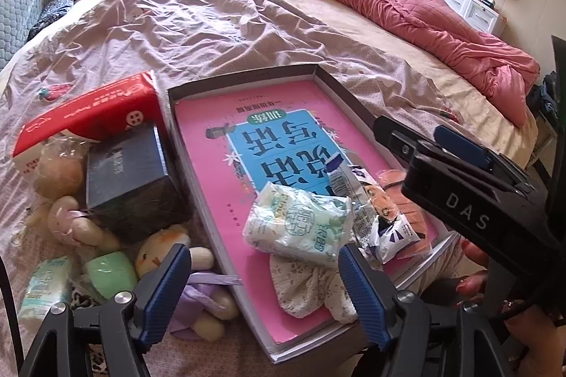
Where would the dark box located at <125, 179> land, top or bottom, once the image is given a quarter-turn clockwise?
top

Want the red tissue carton located at <85, 115> farther from the image centre? Push it from which side, left or right?
right

To get the pink book sharp after focusing on the floral scrunchie, would the focus have to move farther out?
yes

Does the pale green tissue pack sit sideways between the green sponge and the image's left edge?
no

If the floral scrunchie slid into the green sponge, which way would the green sponge get knocked from the camera's view, right or left?
left

To centre the white snack packet located at <385, 227> in the photo, should the white snack packet located at <385, 227> be slid right or left, as seen from the camera?
left

